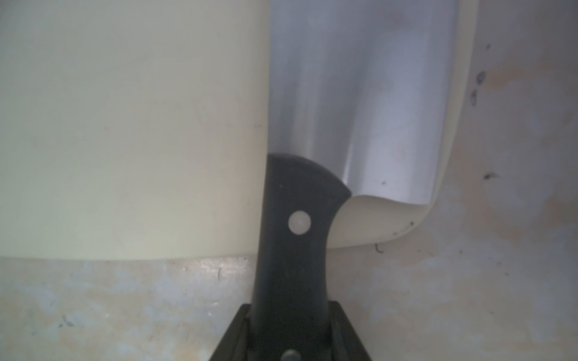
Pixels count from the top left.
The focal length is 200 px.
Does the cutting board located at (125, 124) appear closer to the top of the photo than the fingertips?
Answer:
Yes.
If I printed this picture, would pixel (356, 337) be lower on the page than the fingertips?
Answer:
Yes.
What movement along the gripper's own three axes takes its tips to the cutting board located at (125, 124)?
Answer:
Looks like 7.0 centimetres left, 7.1 centimetres up and 2.5 centimetres forward.
